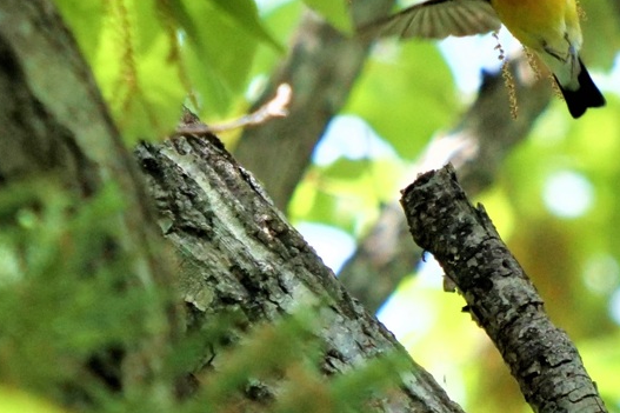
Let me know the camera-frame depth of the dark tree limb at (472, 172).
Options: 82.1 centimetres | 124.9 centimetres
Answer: 124.9 centimetres
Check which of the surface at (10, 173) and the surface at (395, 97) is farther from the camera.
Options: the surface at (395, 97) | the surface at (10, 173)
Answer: the surface at (395, 97)
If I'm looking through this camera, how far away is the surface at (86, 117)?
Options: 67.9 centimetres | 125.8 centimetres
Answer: 67.9 centimetres
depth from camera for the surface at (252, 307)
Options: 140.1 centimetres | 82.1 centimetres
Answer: 82.1 centimetres
